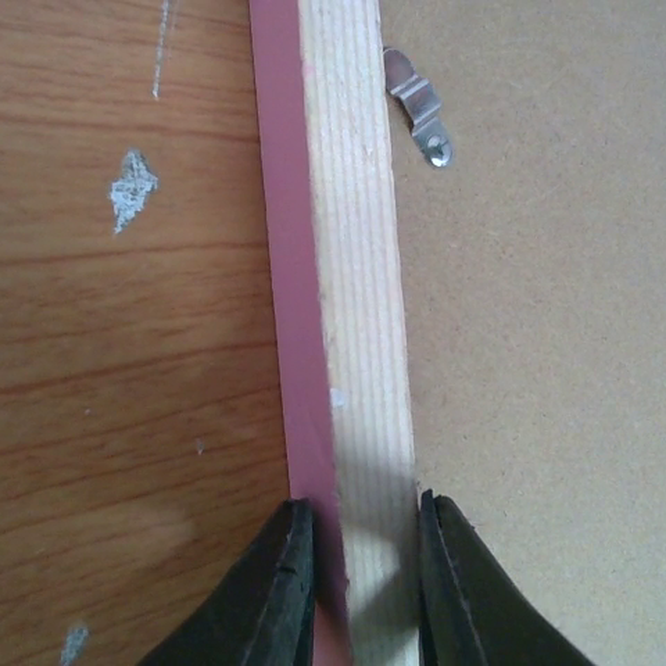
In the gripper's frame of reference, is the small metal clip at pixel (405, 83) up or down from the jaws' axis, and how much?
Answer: Shift 7.2 cm up.
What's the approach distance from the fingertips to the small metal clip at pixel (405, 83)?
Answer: 4.9 cm along the approach axis.
